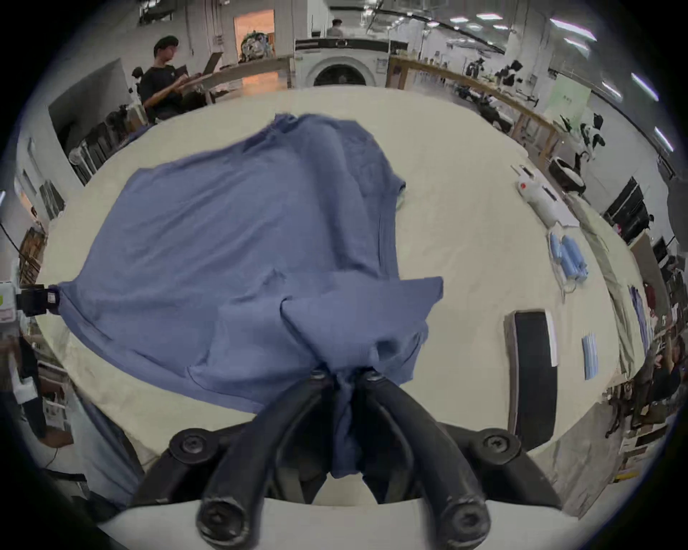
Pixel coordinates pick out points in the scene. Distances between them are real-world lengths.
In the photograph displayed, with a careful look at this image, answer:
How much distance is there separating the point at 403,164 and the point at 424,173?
39 millimetres

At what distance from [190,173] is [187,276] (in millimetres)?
250

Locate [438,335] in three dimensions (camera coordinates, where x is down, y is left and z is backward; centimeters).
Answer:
(5.8, -9.0, -17.6)

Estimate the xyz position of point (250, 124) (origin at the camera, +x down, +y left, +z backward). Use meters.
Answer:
(-0.385, 0.238, -0.391)

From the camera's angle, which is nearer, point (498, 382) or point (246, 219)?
point (498, 382)

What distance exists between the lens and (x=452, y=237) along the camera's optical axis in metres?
0.230

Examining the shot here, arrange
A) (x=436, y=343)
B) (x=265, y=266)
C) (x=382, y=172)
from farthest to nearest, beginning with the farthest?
(x=382, y=172) > (x=265, y=266) > (x=436, y=343)

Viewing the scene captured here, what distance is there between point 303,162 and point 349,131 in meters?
0.126

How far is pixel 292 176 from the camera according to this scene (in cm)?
26.8

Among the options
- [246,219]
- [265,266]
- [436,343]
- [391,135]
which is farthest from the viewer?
[391,135]

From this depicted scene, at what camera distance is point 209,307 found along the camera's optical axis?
0.583 feet

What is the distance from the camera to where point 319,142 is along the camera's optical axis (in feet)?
0.897

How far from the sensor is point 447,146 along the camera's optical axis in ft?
1.161

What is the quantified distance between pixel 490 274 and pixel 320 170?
258mm

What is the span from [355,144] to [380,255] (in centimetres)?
23.5

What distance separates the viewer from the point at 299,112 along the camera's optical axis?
1.375 ft

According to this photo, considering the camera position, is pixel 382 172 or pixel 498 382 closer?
pixel 498 382

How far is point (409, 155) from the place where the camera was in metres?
0.315

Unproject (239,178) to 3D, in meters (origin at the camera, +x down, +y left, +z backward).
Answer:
(-0.151, 0.163, -0.270)

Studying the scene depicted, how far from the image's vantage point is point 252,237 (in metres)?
0.217

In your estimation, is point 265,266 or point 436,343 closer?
point 436,343

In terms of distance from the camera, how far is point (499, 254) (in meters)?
0.221
